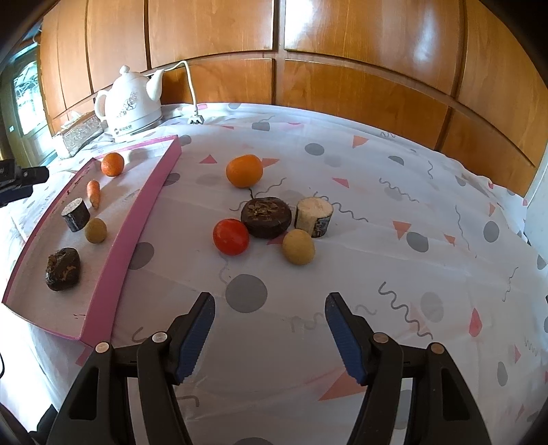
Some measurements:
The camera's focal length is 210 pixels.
What's the red fruit at (230, 237)'s width? No need to be exact. Reply in plain English. Answer: The red fruit at (230, 237) measures 1 inch across.
What's the distance to the red fruit at (230, 237) from the camera position? No need to be exact. Reply in plain English. Answer: As far as I can tell, the red fruit at (230, 237) is 6 inches from the camera.
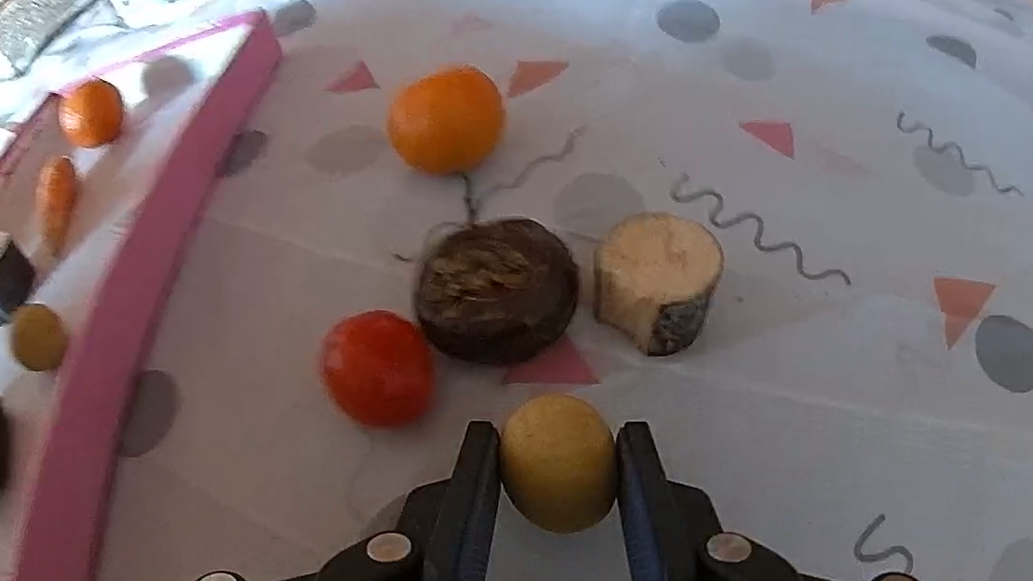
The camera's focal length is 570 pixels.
What's the distance to the red tomato at (376, 365) from the camera position? No need to be exact. Reply in plain English. Answer: As far as I can tell, the red tomato at (376, 365) is 5 inches from the camera.
